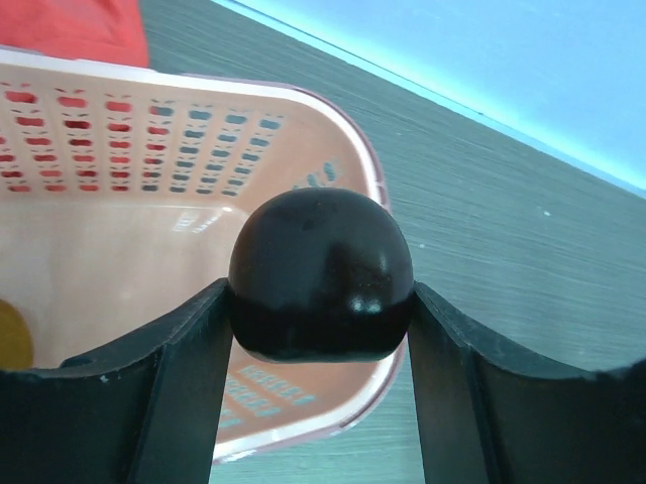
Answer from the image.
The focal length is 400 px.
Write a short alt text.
A black gripper holds a shiny, dark, rounded object over the edge of a pale pink basket.
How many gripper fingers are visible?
Two fingers.
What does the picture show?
A gripper is holding a glossy dark object above a slotted plastic basket on a grey surface, with something red at the top left and a bright bluish area at the top right.
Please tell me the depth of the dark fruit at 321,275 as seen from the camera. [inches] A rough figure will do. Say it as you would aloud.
five inches
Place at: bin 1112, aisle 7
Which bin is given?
The bin given is 1112.
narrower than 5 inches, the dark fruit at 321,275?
yep
